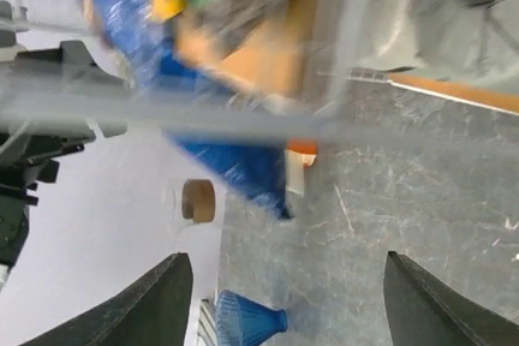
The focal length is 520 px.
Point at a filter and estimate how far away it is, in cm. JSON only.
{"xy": [248, 322], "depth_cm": 65.5}
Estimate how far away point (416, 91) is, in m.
0.461
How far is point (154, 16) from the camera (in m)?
0.214
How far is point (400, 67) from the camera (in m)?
0.291
